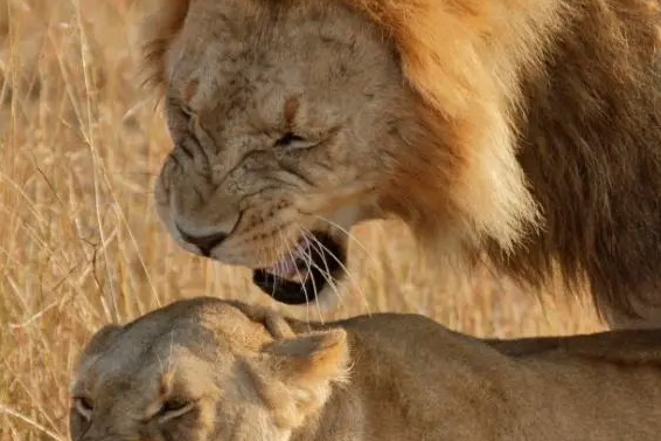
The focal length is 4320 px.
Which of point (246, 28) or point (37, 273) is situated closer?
point (246, 28)

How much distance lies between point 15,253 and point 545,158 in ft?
9.31

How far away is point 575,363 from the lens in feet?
30.8

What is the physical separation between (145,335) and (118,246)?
3745mm

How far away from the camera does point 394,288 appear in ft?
45.3

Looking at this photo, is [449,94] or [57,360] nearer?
[449,94]

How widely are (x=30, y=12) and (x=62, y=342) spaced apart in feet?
8.16

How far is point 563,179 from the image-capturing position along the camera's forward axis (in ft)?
29.7

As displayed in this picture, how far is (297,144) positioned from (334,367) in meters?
0.53

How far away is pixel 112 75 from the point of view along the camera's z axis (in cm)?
1417

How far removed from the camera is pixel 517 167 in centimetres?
867

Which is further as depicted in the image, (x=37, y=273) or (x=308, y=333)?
(x=37, y=273)

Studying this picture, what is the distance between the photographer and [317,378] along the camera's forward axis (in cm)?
837

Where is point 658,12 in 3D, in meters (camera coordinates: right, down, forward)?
(0.66, -0.42, 8.65)

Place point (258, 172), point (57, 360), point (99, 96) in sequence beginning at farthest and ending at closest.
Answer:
point (99, 96) → point (57, 360) → point (258, 172)

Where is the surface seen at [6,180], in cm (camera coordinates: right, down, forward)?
(-86, -10, 1140)

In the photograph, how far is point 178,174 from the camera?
26.8 ft

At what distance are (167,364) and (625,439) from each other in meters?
1.60

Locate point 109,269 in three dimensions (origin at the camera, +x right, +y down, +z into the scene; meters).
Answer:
(-0.58, 0.13, 11.29)

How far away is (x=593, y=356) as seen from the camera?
31.0 ft

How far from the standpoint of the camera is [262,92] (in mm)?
8127

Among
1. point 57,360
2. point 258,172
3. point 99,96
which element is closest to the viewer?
point 258,172

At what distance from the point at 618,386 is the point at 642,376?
0.27 ft
